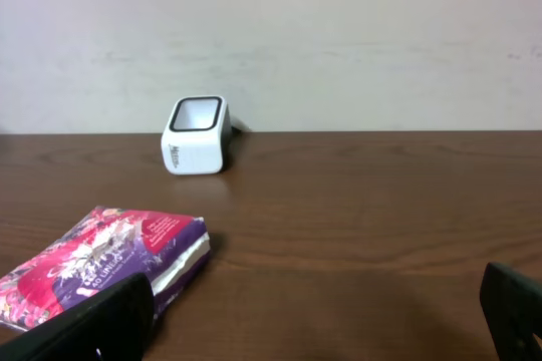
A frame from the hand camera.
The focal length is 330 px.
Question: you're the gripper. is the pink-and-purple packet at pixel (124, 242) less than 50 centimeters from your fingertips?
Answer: yes

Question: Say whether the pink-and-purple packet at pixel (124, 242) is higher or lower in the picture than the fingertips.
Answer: higher

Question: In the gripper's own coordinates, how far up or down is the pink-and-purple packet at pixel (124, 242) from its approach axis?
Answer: 9.2 centimeters down

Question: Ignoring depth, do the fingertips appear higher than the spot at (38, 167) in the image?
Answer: no

